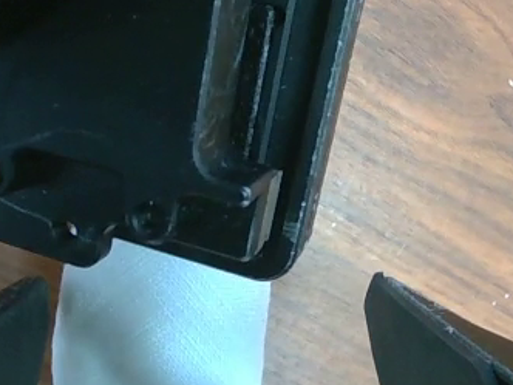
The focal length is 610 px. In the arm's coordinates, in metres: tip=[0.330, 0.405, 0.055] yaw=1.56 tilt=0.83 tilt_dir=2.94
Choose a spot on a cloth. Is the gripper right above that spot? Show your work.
Cloth: pixel (159, 334)
Spot straight below the gripper: (183, 267)
Error right in the picture ≈ -0.010 m
Error up in the picture ≈ -0.015 m
Picture right, in the arm's axes = (cos(yaw), sin(yaw)) = (cos(1.56), sin(1.56)) = (0.011, 1.000)
Picture up, in the arm's axes = (-sin(yaw), cos(yaw)) = (-1.000, 0.011)
Move = error right × picture right + error up × picture up = -0.010 × (0.011, 1.000) + (-0.015) × (-1.000, 0.011) = (0.015, -0.010) m
Goal = tip + move = (0.330, 0.405) + (0.015, -0.010) = (0.345, 0.395) m
Distance to move = √(0.015² + (-0.010)²) = 0.018 m
Lined up (within 0.02 m)? 0.018 < 0.02, so yes
